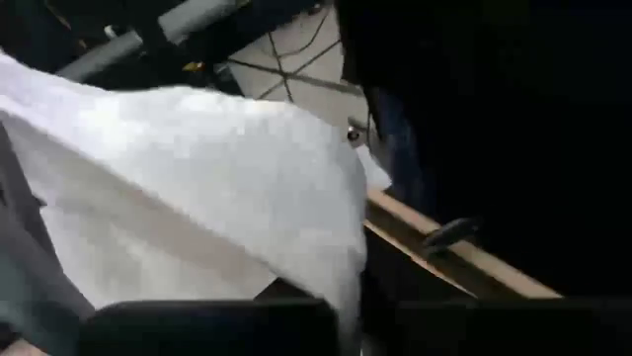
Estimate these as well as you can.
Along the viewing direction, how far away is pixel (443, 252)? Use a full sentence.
The camera is separated from pixel (443, 252) by 31.5 cm.
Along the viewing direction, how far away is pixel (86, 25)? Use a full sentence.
The camera is separated from pixel (86, 25) by 104.6 cm.
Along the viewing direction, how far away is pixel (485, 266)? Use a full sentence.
The camera is separated from pixel (485, 266) by 28.8 cm.
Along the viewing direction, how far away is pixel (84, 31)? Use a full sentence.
The camera is separated from pixel (84, 31) by 105.2 cm.
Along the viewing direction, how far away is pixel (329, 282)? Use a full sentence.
The camera is separated from pixel (329, 282) by 6.4 cm.
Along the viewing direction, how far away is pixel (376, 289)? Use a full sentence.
The camera is separated from pixel (376, 289) by 6.9 cm.
